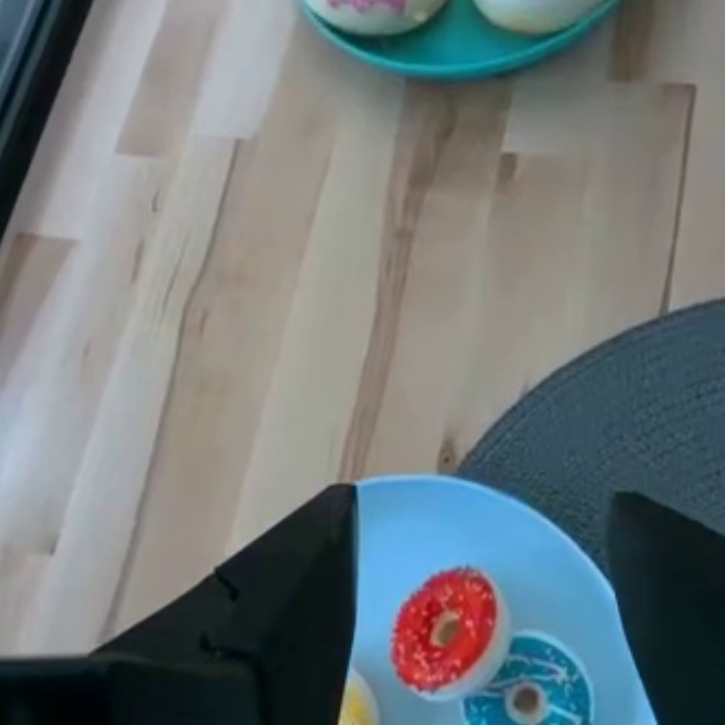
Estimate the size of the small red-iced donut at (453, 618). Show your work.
Actual size: about 4.7 cm
Edges: (450, 570), (450, 699)
Size in pixels = 699 - 570 = 129 px
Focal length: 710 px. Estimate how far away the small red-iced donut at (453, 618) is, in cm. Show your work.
Depth = focal length * actual size / size in pixels = 710 * 4.7 / 129 = 25.9 cm
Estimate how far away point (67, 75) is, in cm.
41.8
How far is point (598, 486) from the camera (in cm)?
29.4
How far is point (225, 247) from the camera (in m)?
0.365
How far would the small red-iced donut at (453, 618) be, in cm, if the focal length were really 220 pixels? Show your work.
Depth = focal length * actual size / size in pixels = 220 * 4.7 / 129 = 8.0 cm
